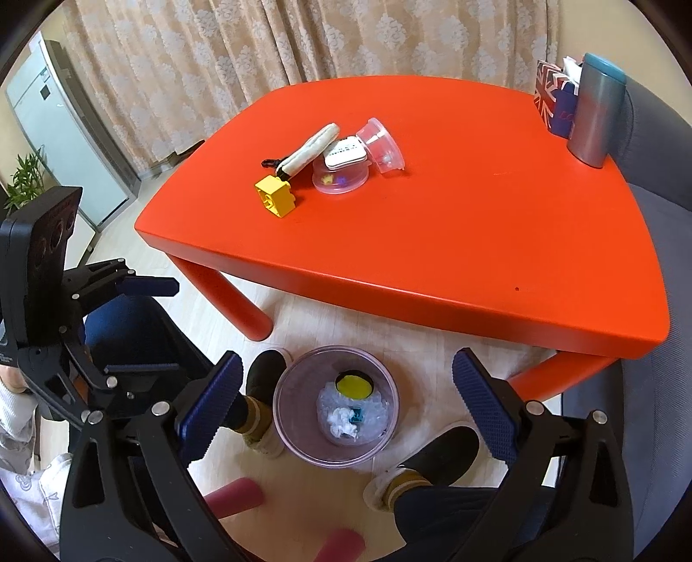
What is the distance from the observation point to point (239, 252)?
0.24 meters

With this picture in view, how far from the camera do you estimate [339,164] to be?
0.23 metres

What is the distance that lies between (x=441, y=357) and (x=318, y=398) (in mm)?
307

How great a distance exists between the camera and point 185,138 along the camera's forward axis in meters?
1.30

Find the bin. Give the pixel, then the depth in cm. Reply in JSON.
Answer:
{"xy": [289, 425], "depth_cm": 43.0}

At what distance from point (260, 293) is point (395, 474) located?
0.63 m

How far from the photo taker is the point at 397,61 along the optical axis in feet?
2.87

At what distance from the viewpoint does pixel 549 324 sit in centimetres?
14.8

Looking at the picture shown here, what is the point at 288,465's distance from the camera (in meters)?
0.52

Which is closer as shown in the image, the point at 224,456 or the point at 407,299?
the point at 407,299

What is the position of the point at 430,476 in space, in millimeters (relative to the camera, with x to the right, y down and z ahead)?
(164, 379, 392)

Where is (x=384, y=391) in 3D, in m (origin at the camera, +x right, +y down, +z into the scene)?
(0.079, 0.228, 0.508)

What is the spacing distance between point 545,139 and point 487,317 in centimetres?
30.9

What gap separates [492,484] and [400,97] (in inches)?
32.12

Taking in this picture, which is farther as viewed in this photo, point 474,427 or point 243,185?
point 474,427

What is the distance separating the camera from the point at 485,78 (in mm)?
846

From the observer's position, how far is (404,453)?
0.49m

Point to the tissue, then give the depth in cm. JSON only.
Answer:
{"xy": [341, 423], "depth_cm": 51.6}

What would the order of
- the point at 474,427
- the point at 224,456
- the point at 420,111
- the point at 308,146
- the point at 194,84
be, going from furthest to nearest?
the point at 194,84 → the point at 224,456 → the point at 474,427 → the point at 420,111 → the point at 308,146
